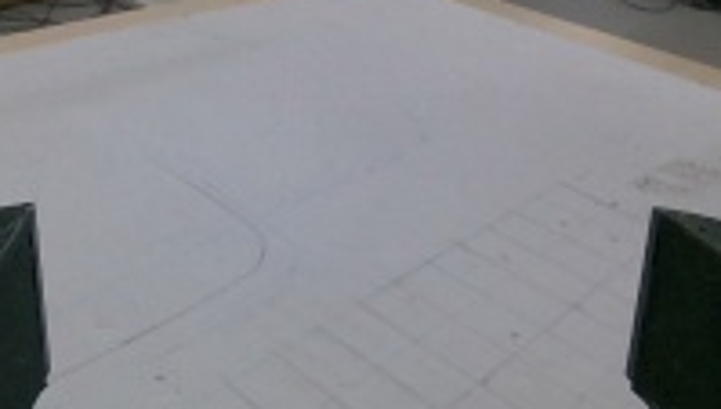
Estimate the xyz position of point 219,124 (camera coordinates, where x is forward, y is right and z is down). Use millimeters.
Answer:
(362, -66, -37)

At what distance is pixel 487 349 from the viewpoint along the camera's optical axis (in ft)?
0.830

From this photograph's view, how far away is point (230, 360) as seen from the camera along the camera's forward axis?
0.755 ft

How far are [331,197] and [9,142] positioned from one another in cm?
14.0

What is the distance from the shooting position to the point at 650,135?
42.3cm

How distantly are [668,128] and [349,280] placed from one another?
0.237 metres

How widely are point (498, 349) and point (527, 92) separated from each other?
0.230 metres

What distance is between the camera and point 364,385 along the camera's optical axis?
0.754 feet

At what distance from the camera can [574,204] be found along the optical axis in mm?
346

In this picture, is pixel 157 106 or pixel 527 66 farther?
pixel 527 66

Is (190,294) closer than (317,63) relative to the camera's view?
Yes

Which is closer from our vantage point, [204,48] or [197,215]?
[197,215]

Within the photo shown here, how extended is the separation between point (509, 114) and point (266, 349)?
0.763 ft

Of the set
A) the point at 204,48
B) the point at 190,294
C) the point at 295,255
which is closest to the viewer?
the point at 190,294

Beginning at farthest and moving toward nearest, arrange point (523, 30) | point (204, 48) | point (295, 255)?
point (523, 30)
point (204, 48)
point (295, 255)

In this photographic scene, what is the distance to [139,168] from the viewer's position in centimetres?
31.9

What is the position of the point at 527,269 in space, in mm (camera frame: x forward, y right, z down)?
(296, 60, 24)

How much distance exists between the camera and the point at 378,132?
38.1 cm

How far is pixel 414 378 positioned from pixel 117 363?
8.7 centimetres

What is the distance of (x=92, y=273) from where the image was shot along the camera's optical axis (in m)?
0.254

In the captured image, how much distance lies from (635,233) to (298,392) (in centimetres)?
17.2

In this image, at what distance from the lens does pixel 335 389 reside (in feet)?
0.744

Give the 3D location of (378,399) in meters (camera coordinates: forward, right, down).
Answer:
(0.226, 0.005, 0.056)
